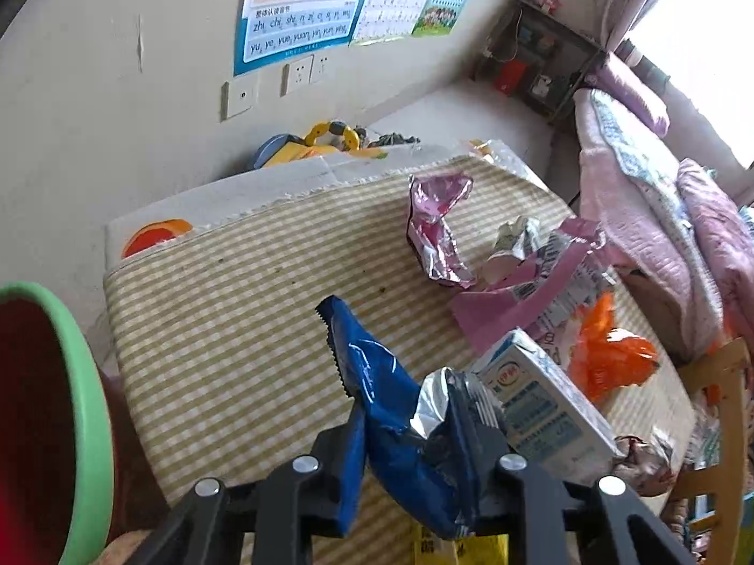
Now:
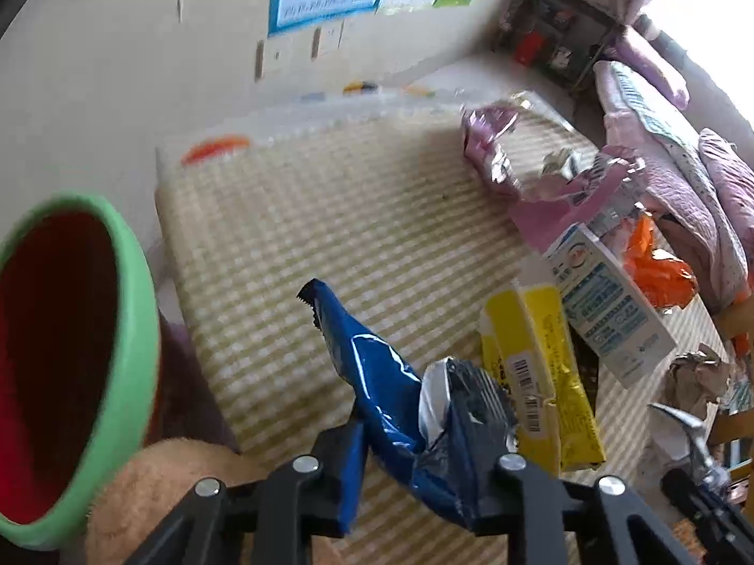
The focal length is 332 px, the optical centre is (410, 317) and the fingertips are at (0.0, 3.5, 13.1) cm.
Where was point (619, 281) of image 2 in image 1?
[554, 398]
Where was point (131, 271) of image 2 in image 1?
[77, 361]
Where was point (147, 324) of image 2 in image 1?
[98, 411]
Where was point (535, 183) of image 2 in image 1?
[485, 262]
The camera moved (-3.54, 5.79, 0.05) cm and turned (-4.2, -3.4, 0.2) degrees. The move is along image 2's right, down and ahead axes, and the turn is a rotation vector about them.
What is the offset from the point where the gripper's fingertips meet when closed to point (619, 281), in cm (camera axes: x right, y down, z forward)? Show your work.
Match in image 1: (554, 398)
Lens distortion: too large to triangulate
Estimated depth ≈ 17.9 cm
Right of the camera ≈ 13.2 cm
Down from the camera ≈ -2.3 cm
From the fingertips = (right, down, depth) − fingertips = (13.2, -2.3, 17.9) − (0.0, 3.5, 13.1) = (13.2, -5.8, 4.8) cm
Would closing now pinch that exact spot? no
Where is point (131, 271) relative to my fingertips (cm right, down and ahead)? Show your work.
Match in image 1: (77, 361)
Lens distortion: too large to triangulate
Estimated depth ≈ 13.4 cm
Right of the camera ≈ -15.5 cm
Down from the camera ≈ -2.5 cm
From the fingertips = (right, down, depth) − fingertips = (-15.5, -2.5, 13.4) − (0.0, 3.5, 13.1) = (-15.5, -6.0, 0.3) cm
Would closing now pinch that exact spot? no
